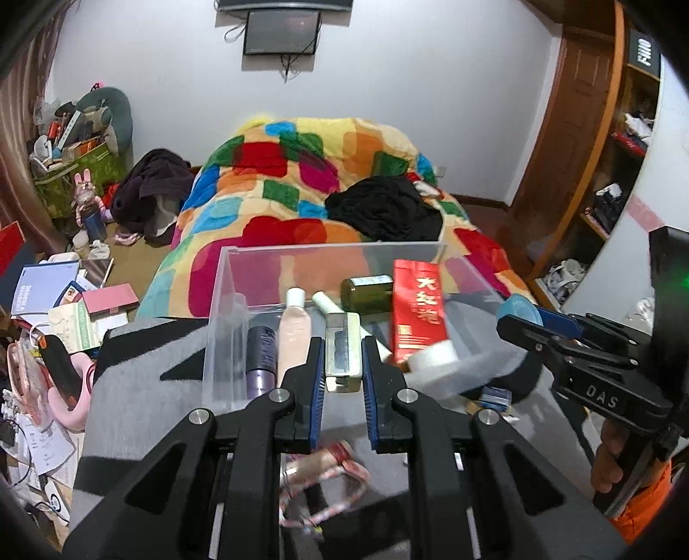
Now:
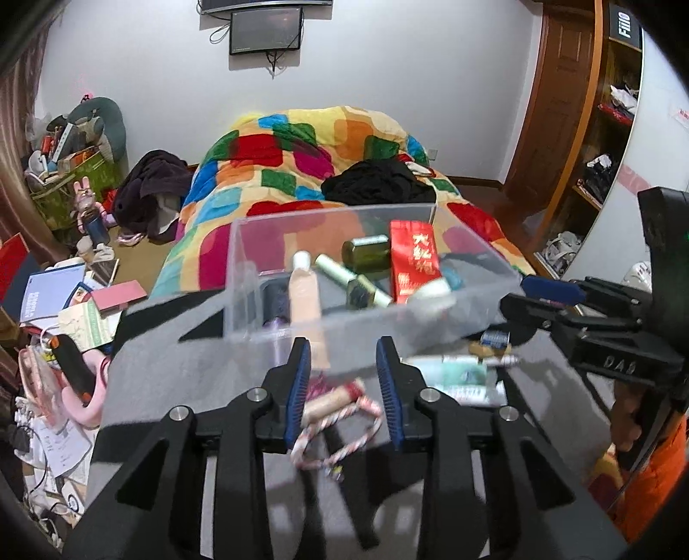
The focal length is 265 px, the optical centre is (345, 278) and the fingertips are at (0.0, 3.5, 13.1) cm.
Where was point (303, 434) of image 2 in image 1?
[285, 491]
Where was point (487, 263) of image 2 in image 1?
[492, 307]
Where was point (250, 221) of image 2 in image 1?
[242, 252]
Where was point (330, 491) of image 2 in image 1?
[310, 548]
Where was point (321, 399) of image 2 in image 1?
[305, 460]
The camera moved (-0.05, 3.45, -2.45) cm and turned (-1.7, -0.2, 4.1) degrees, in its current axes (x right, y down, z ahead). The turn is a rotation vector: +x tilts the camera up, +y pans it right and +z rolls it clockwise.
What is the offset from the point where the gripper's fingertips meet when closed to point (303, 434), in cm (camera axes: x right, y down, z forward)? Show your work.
In image 1: (285, 491)
Lens distortion: too large to triangulate
Depth ≈ 16.7 cm
Right of the camera ≈ -3.0 cm
Down from the camera ≈ 11.3 cm
From the fingertips = (right, down, depth) - fingertips = (-3.0, 11.3, 16.7) - (0.0, 3.5, 13.1) = (-3.0, 7.8, 3.6) cm
Would the fingertips close on that exact spot? no
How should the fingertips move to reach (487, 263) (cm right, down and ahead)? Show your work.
In image 1: (492, 307)
Lens distortion: too large to triangulate
Depth ≈ 25.4 cm
Right of the camera ≈ 15.3 cm
Down from the camera ≈ -1.5 cm
From the fingertips = (right, down, depth) - fingertips = (15.3, -1.5, 25.4) - (0.0, 3.5, 13.1) = (15.3, -5.0, 12.3) cm
Would the fingertips close on that exact spot? no
